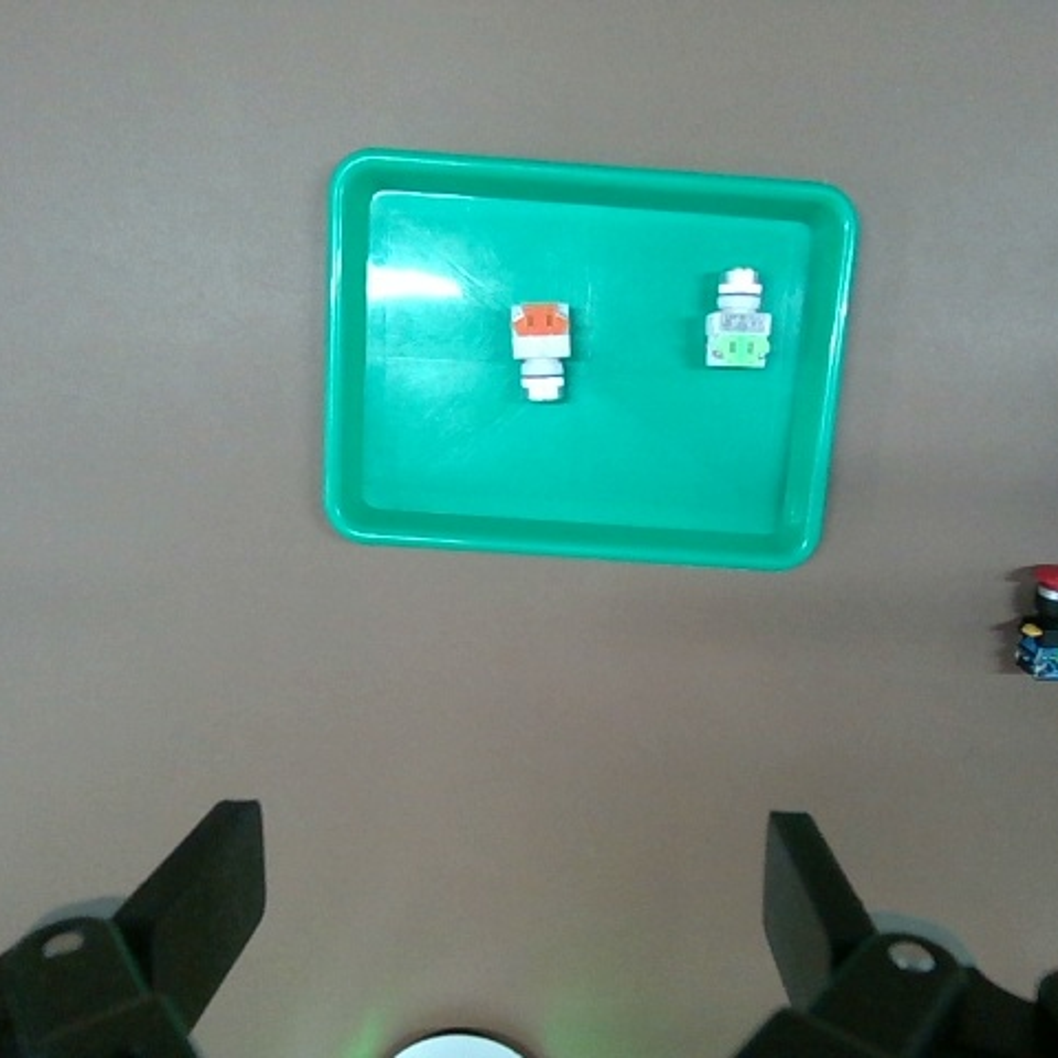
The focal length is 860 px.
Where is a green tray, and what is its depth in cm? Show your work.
Location: (673, 457)
Opposite edges: (330, 342), (838, 380)
Size in the image = sqrt((838 - 330)^2 + (380 - 342)^2) = 509 px
Actual size: about 33.5 cm
Depth = focal length * actual size / size in the image = 860 * 33.5 / 509 = 56.6 cm
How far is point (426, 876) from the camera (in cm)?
66.1
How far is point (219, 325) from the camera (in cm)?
57.4
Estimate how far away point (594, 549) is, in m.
0.59
